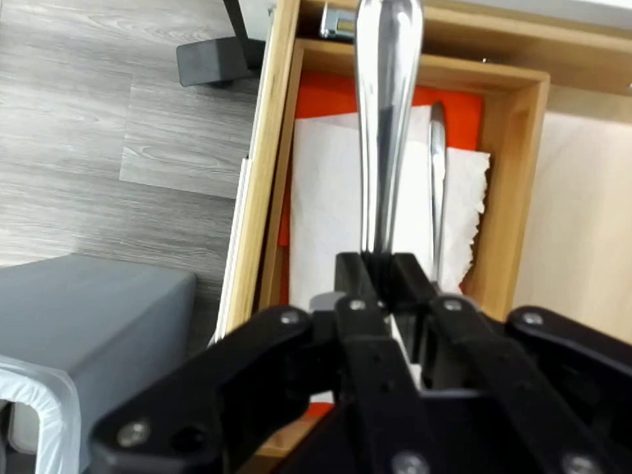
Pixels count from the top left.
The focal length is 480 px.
z offset the spot at 52,170 from the lined trash bin @ 45,329 (mm):
515
additional distance the silver knife @ 387,99 beyond the spot at 346,382 (mm):
71
depth reading for the spot at 619,31 (mm):
275
